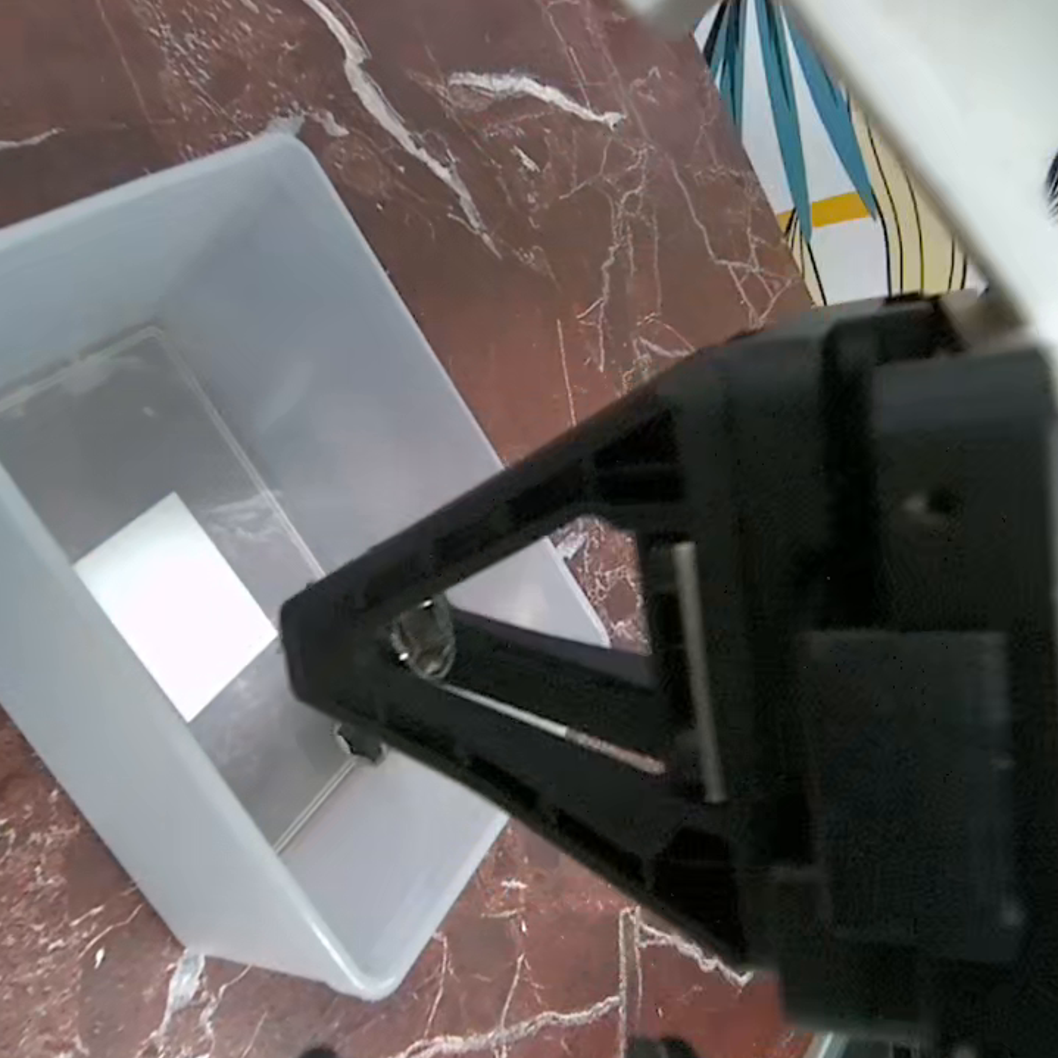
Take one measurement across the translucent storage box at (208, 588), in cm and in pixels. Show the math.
True size ≈ 12.0 cm
Endpoints: (7, 711), (476, 425)
Apparent size = √((476 - 7)² + (711 - 425)²) = 549 px
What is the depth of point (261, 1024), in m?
0.236
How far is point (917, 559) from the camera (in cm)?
7.9
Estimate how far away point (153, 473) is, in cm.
25.8
